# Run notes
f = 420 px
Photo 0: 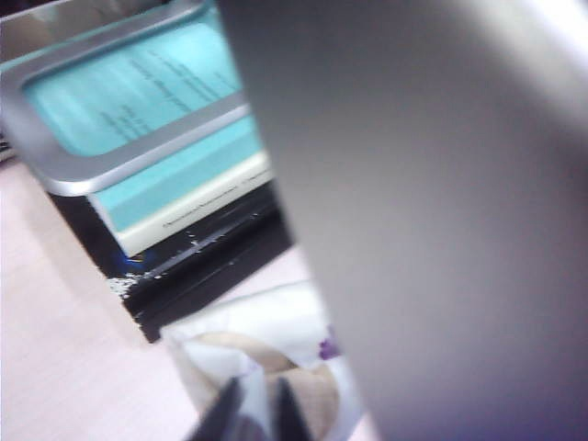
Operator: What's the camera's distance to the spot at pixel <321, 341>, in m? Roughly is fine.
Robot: approx. 0.11 m
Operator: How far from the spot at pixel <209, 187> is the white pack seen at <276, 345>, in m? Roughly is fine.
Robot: approx. 0.19 m
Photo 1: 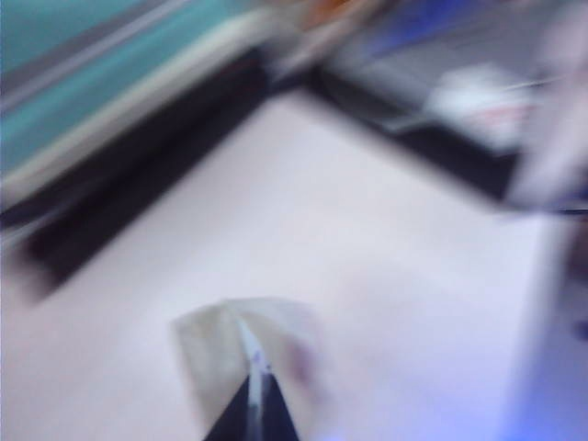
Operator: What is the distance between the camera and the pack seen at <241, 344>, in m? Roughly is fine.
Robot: approx. 0.29 m
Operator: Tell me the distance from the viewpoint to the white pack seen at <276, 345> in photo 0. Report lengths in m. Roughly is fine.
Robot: approx. 0.10 m
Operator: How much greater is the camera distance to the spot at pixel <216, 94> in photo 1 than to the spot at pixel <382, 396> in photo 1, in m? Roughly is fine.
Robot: approx. 0.07 m
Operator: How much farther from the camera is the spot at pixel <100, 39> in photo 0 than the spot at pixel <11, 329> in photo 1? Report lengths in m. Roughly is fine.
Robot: 0.05 m
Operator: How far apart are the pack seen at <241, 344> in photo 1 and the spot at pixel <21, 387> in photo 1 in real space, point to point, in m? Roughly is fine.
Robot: approx. 0.13 m
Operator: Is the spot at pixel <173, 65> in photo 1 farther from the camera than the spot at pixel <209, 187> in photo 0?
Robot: yes
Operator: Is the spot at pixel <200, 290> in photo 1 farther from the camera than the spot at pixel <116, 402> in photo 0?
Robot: yes
